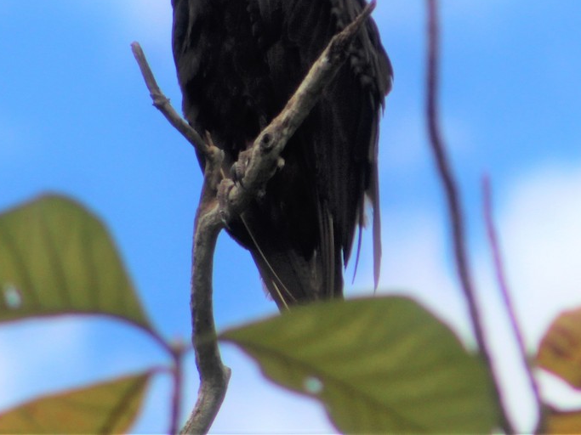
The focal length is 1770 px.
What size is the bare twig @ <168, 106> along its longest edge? About 0.5 ft, I think.
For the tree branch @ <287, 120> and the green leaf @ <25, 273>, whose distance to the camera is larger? the tree branch
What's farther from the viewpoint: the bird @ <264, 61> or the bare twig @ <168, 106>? The bird is further away.
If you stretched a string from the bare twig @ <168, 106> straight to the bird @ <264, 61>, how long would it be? It's about 2.2 ft.
